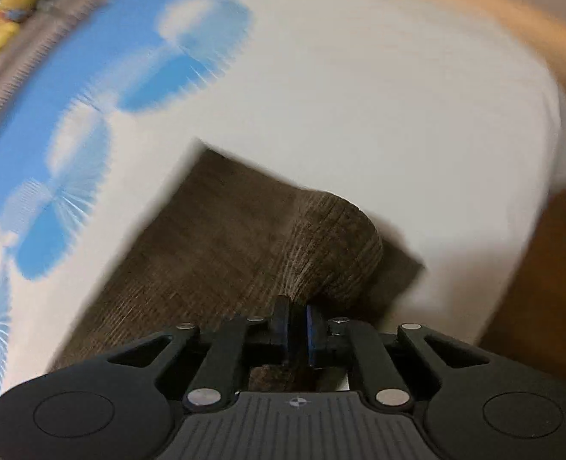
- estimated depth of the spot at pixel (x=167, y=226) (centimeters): 28.3
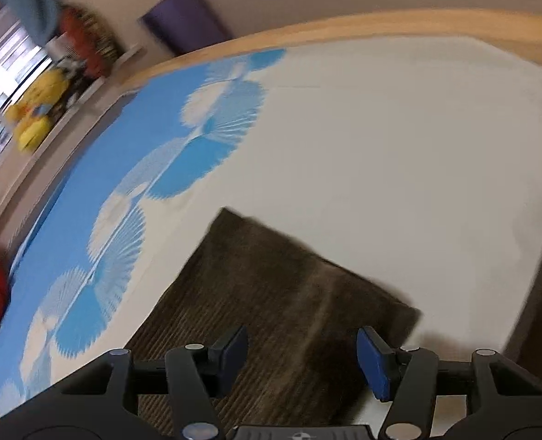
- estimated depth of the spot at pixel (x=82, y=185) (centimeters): 84.9
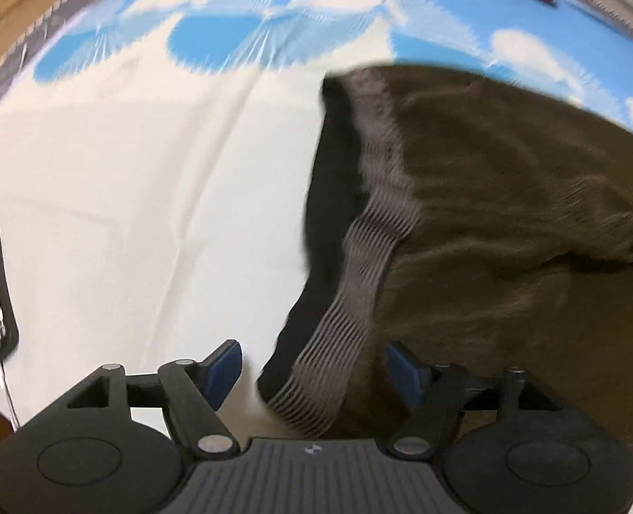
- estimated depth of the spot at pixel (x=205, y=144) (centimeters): 26.3
